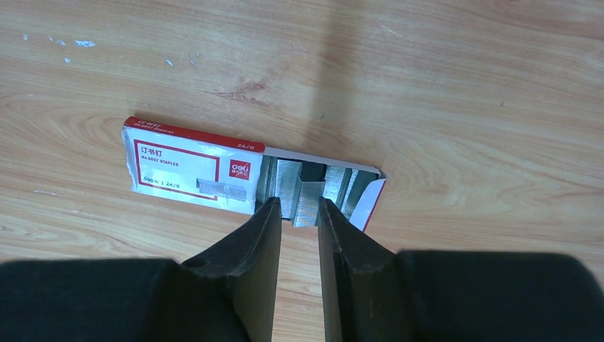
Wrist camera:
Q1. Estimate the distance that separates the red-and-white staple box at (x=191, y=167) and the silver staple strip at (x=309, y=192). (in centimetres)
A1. 6.0 cm

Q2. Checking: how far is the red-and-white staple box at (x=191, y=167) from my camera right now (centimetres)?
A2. 15.1 cm

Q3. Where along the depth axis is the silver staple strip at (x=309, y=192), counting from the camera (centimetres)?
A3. 15.6 cm

